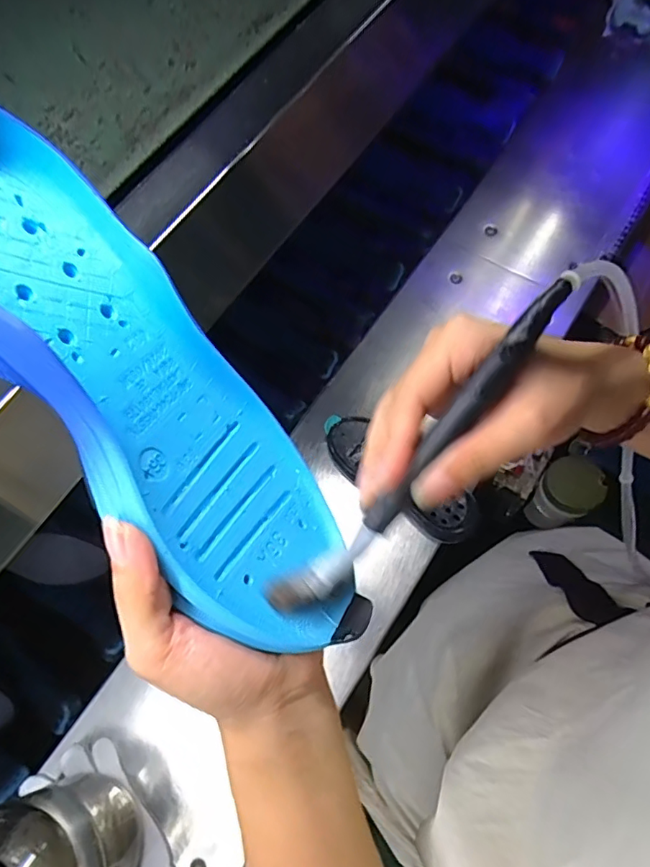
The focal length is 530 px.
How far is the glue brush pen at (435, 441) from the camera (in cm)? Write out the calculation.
Edges: (579, 283), (276, 611)
Real size across the view ≈ 18.8 cm
Size in pixels = √((579 - 276)² + (611 - 283)²) = 447 px
Distance from the camera = focal length × real size / size in pixels = 530 × 18.8 / 447 = 22.3 cm
